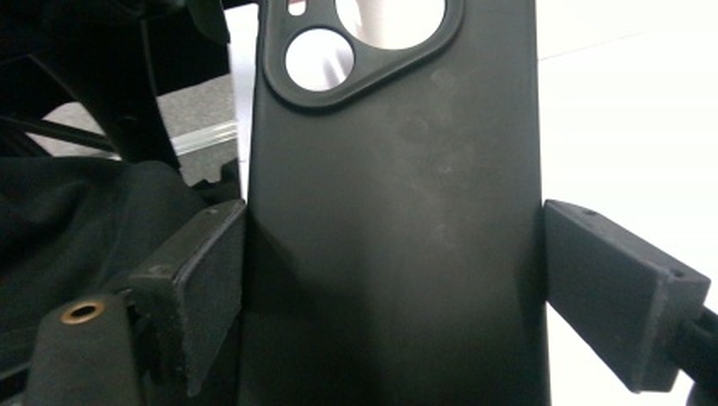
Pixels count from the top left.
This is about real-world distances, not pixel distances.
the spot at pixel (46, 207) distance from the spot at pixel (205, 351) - 0.307 m
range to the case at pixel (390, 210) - 0.082 m
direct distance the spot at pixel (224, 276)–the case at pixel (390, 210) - 0.037 m
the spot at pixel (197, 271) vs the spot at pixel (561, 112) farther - the spot at pixel (561, 112)
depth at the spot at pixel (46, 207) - 0.285 m
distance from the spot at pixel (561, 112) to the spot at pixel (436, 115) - 0.240 m
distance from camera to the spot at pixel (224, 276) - 0.073 m
